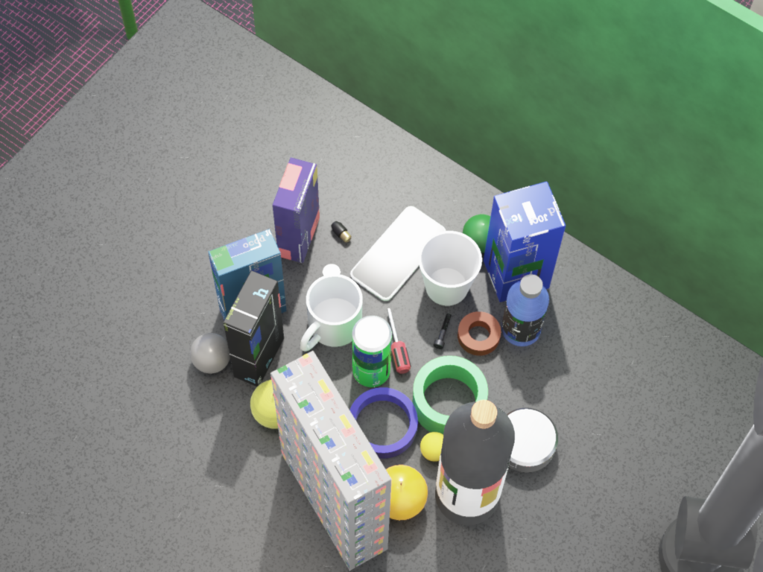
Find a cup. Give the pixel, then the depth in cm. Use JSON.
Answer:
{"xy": [448, 266], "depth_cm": 217.8}

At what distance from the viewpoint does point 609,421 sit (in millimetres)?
2085

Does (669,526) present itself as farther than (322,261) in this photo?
No

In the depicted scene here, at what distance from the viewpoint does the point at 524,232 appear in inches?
78.55

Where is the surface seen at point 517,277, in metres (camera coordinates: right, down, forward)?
(0.192, -0.012, 2.103)

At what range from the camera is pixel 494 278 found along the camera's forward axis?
7.070 ft

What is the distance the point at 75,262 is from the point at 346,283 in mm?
408

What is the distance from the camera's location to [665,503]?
203.4 cm

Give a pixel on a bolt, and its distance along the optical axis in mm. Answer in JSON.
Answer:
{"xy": [439, 341], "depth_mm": 2119}

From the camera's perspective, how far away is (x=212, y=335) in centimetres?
208.0

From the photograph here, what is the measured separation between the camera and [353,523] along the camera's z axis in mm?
1805

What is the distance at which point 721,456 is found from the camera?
206.5 centimetres

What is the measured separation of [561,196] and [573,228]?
80mm

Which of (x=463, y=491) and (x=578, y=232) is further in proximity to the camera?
(x=578, y=232)

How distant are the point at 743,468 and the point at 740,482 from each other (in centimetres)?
3.2

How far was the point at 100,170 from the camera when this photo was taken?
2.252m

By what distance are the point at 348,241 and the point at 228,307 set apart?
0.763 ft

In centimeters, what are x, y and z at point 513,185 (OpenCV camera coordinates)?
(22.9, -17.4, 258.5)

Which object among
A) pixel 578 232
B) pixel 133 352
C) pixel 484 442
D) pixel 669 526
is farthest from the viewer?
pixel 578 232
